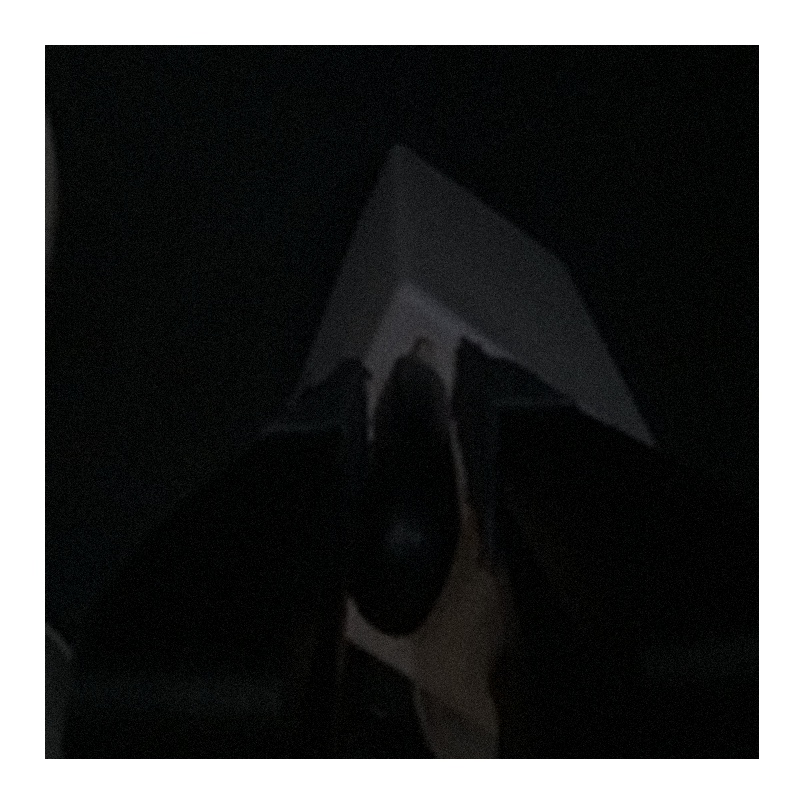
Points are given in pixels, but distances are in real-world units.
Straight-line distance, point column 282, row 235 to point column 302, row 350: 1.3 inches.
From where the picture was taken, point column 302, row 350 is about 11.8 inches away.
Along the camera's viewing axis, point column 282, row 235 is 11.9 inches out.
